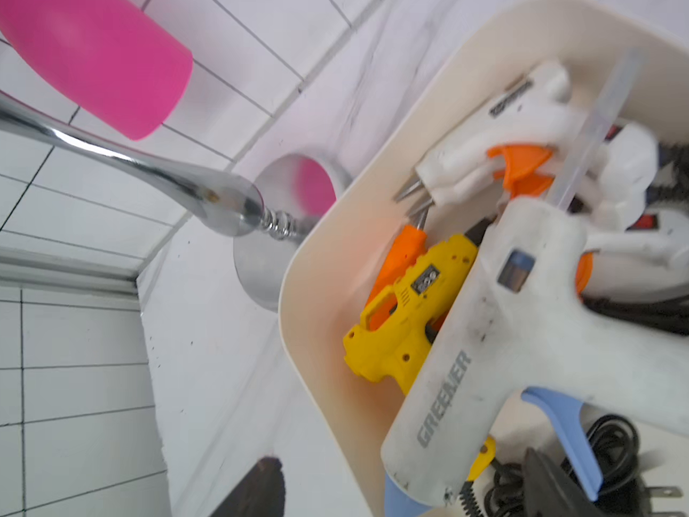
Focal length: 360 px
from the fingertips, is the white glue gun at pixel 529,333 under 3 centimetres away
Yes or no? no
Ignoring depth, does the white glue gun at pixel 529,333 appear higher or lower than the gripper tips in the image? higher
